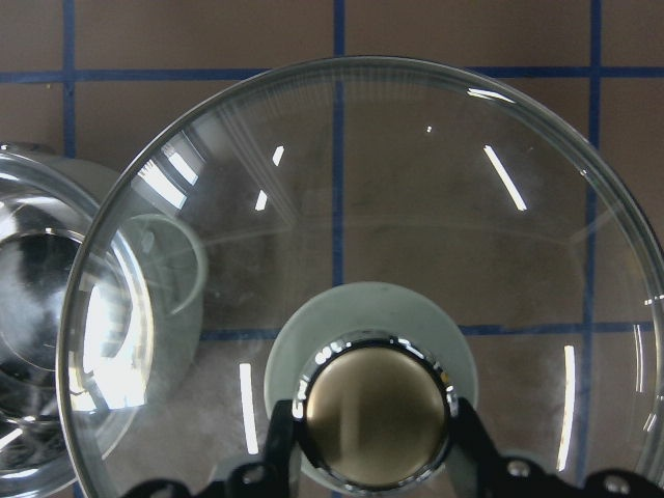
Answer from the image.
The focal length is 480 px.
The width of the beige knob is 40 mm.
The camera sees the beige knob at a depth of 142 mm.
